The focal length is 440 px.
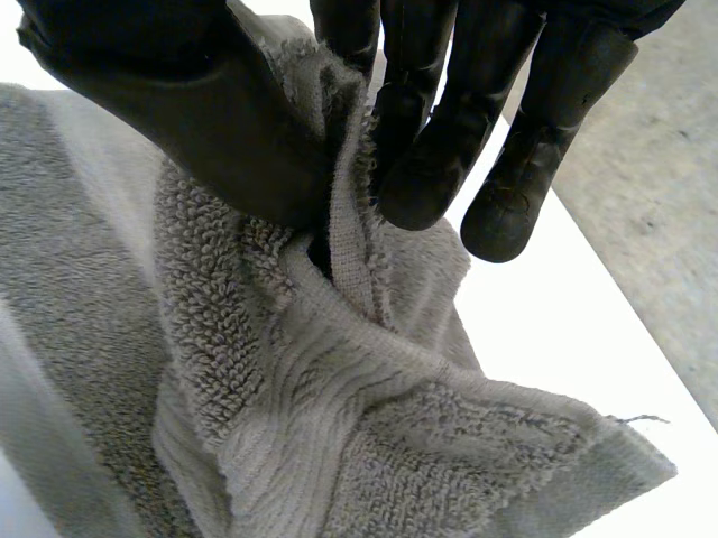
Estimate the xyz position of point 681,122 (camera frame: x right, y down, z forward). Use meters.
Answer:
(0.413, -0.181, 0.553)

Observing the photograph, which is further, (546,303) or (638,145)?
(638,145)

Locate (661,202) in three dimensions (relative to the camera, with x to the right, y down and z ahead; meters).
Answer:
(0.403, -0.083, 0.576)

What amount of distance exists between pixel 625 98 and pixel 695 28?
9.8 centimetres

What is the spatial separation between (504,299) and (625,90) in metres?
0.369

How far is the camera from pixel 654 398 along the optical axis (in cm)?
50.7

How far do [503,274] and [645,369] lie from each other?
0.768 ft

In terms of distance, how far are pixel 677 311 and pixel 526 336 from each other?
0.275 metres

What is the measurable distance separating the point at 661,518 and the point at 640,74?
52.6 cm

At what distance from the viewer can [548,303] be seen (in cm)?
48.8

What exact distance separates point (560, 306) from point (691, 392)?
0.248m

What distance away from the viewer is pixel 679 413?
51.9 cm

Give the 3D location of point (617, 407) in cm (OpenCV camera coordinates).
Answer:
(27.6, 15.0, 46.1)

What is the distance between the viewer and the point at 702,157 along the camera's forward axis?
542mm

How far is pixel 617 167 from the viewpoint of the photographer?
608mm

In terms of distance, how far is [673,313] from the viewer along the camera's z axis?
22.71 inches

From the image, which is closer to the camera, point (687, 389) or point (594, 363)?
point (594, 363)

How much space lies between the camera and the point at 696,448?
49.1cm

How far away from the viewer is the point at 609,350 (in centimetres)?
50.9

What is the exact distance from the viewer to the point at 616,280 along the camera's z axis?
0.619 metres
